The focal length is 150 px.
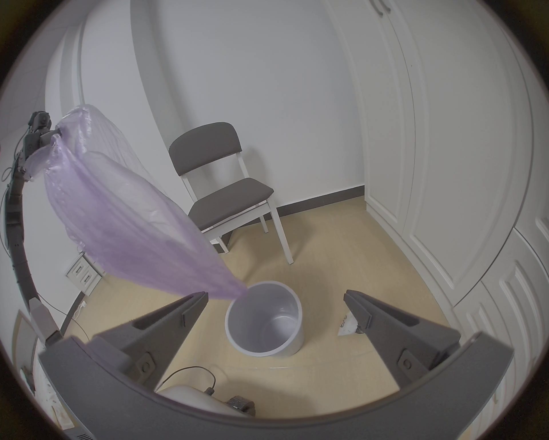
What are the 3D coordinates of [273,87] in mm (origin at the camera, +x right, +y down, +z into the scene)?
(-9, -820, 723)

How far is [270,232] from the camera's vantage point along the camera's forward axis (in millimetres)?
1091

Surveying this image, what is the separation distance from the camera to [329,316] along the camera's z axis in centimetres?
50.7

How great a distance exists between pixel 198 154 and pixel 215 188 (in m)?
0.394

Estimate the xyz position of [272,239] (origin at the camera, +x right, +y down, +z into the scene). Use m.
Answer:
(-0.014, 0.130, 1.023)

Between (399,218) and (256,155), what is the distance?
3.043 feet

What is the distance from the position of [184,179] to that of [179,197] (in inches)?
5.42

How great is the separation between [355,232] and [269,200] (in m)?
0.587

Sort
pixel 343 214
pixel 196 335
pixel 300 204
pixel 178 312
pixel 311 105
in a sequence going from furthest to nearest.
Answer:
pixel 300 204 > pixel 343 214 > pixel 311 105 > pixel 196 335 > pixel 178 312

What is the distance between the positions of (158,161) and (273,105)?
778mm

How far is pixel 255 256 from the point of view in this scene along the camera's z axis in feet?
3.049

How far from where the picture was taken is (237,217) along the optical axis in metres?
0.565

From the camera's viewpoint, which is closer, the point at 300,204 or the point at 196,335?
the point at 196,335

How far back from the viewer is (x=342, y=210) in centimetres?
104.9

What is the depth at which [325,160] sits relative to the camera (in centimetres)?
98.2

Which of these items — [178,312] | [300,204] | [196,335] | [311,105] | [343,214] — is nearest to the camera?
[178,312]

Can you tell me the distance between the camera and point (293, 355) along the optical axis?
0.421 meters

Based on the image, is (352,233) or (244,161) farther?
(244,161)

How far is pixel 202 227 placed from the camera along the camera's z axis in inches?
19.59

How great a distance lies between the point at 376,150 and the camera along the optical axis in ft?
2.002

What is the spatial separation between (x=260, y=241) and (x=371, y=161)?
868 mm

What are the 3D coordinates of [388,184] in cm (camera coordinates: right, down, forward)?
(55.9, -17.5, 60.3)

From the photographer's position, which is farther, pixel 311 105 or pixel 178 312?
pixel 311 105
